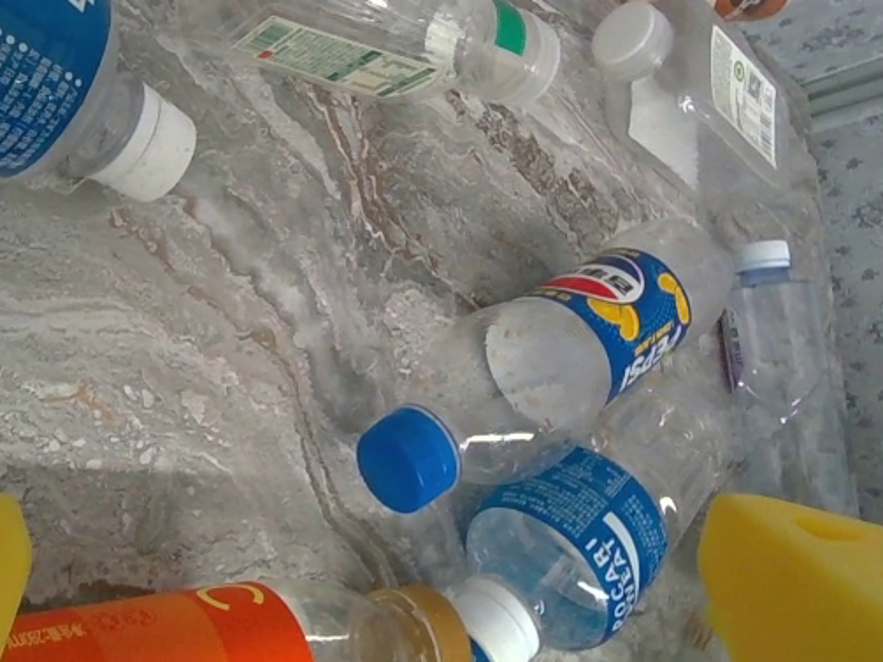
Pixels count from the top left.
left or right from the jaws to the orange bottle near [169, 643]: Left
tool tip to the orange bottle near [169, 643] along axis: 1.2 inches
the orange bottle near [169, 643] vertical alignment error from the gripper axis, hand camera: Down by 2.6 inches
